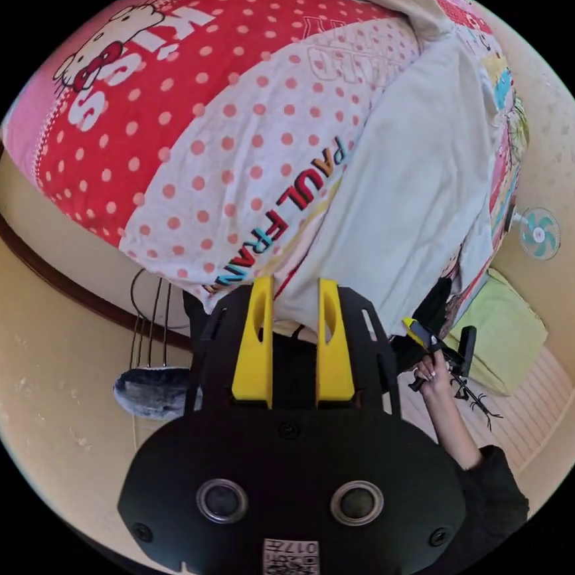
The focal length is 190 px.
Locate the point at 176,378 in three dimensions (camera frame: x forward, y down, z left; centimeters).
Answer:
(37.1, 21.4, 26.4)

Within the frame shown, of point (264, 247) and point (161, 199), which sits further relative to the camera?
point (264, 247)

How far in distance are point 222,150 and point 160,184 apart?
0.140ft

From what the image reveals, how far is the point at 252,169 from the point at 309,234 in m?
0.067

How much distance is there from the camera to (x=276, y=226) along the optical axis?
135 mm

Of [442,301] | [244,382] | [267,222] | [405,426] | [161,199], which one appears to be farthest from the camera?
[442,301]

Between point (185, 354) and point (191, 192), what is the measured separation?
39.94 inches

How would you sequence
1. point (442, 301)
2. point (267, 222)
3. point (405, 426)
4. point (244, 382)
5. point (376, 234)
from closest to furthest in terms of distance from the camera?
point (405, 426)
point (244, 382)
point (267, 222)
point (376, 234)
point (442, 301)

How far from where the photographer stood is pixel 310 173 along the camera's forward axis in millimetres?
119

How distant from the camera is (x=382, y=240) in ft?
0.620

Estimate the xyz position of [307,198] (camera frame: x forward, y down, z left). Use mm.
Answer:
(131, -67, -15)

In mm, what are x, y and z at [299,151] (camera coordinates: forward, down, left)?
(109, -93, -7)

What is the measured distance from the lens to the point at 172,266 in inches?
5.10

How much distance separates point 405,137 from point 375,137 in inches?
1.76

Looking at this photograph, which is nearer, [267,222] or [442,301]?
[267,222]

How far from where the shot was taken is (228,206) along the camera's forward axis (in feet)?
0.368

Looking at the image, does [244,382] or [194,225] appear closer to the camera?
[244,382]

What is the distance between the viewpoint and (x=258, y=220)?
126mm

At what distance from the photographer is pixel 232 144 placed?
9.2 centimetres

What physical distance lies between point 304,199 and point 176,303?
908 mm

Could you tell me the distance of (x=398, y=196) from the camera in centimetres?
16.5

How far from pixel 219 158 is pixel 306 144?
0.196 ft

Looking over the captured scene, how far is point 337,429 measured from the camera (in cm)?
4.6
